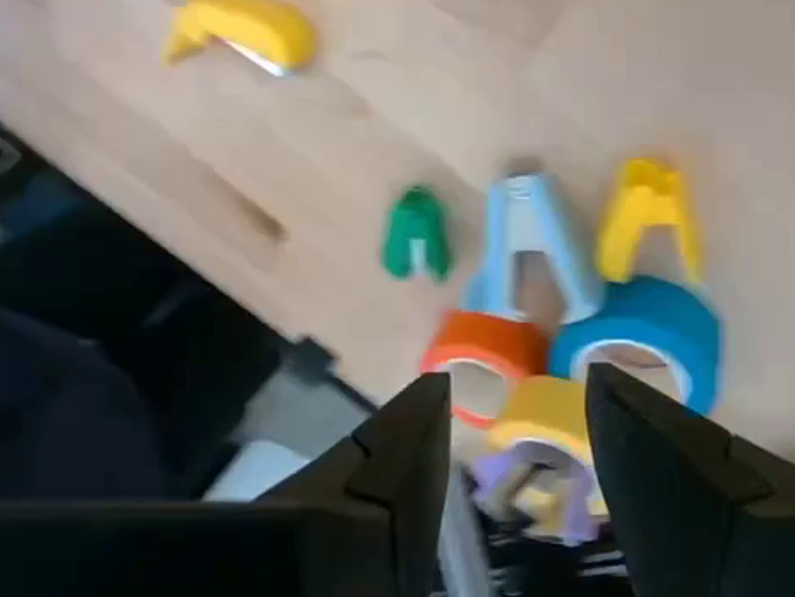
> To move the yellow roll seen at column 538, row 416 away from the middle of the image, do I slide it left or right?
right
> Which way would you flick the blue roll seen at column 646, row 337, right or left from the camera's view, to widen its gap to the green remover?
right
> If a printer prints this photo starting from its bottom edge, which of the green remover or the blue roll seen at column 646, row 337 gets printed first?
the blue roll
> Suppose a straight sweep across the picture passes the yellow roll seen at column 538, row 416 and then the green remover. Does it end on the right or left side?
left
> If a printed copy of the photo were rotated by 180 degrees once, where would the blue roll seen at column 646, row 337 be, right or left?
left
